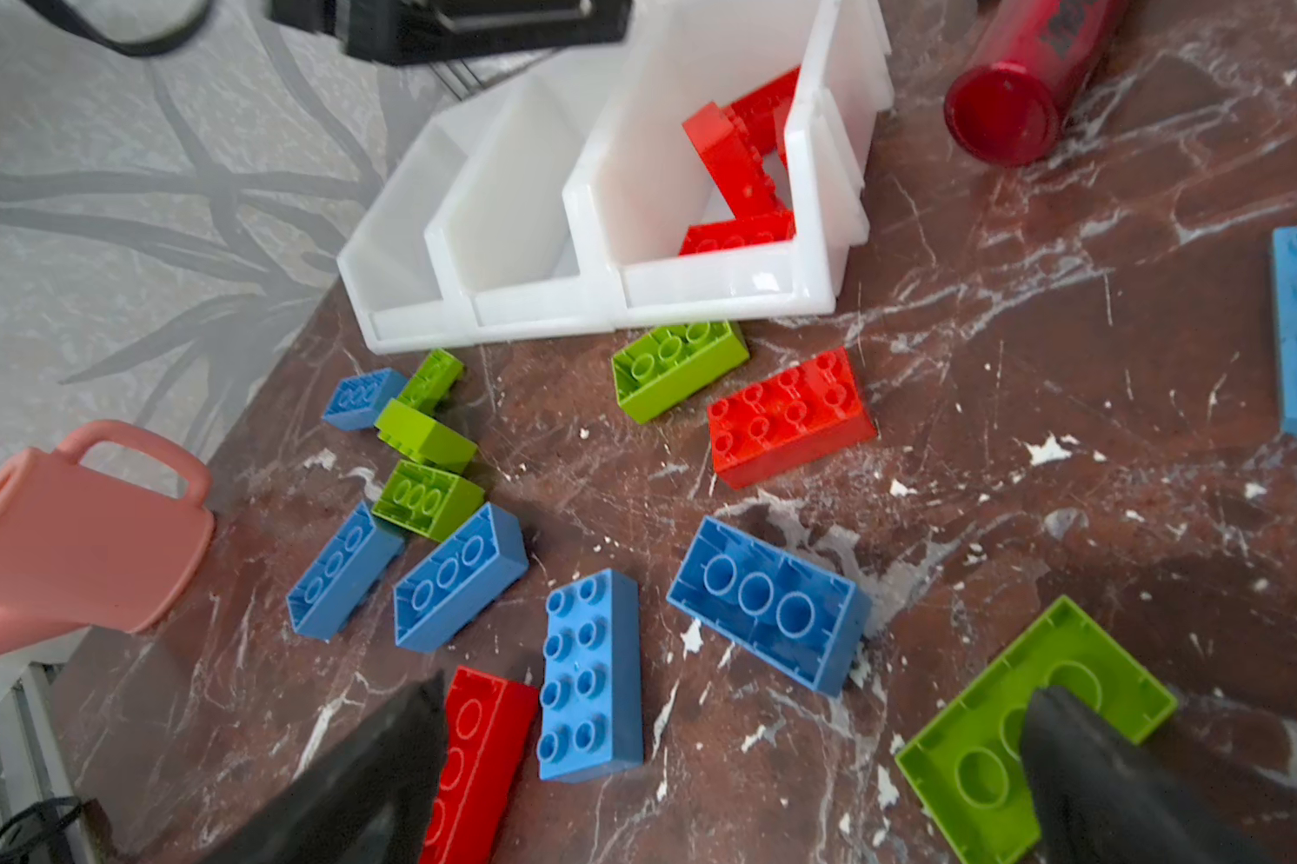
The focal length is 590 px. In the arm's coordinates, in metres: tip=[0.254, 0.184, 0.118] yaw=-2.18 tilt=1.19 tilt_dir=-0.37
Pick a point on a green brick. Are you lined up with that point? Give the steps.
Green brick: pixel (969, 761)
Going straight down, the gripper lands at: (894, 773)
Offset right in the image ≈ 0.020 m
Offset up in the image ≈ 0.002 m
Image right, in the arm's axes = (cos(yaw), sin(yaw)) = (cos(-2.18), sin(-2.18)) = (-0.572, -0.820)
Image up, in the arm's axes = (-sin(yaw), cos(yaw)) = (0.820, -0.572)
Move = offset right × image right + offset up × image up = 0.020 × (-0.572, -0.820) + 0.002 × (0.820, -0.572) = (-0.010, -0.018) m
Target = tip + move = (0.254, 0.184) + (-0.010, -0.018) = (0.244, 0.166) m
Distance to move = √((-0.010)² + (-0.018)²) = 0.021 m
Lined up (within 0.02 m)? 0.021 ≥ 0.02, so no
